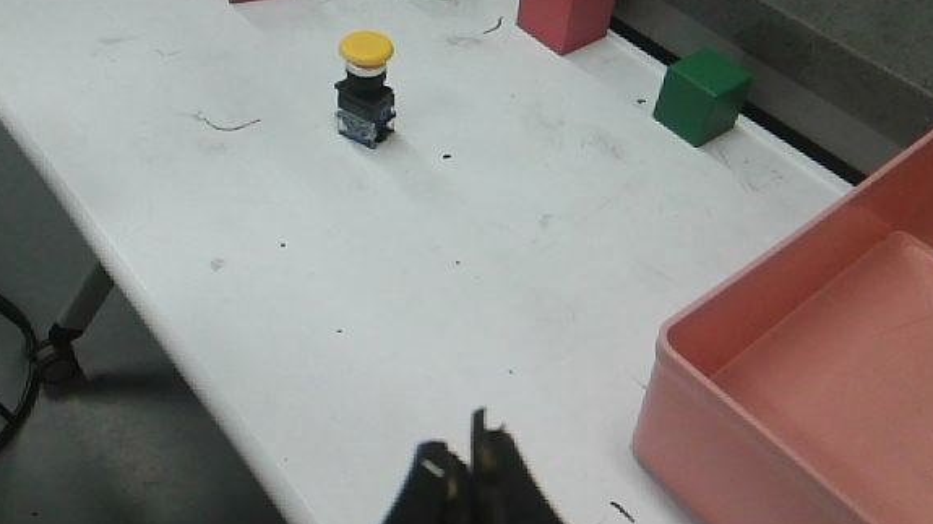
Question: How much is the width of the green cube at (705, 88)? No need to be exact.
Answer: 0.06 metres.

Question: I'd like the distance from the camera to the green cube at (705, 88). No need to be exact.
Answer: 0.60 metres.

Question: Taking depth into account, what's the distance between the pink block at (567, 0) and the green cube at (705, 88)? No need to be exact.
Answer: 0.14 metres.

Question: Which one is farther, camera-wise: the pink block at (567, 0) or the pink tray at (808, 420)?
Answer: The pink block.

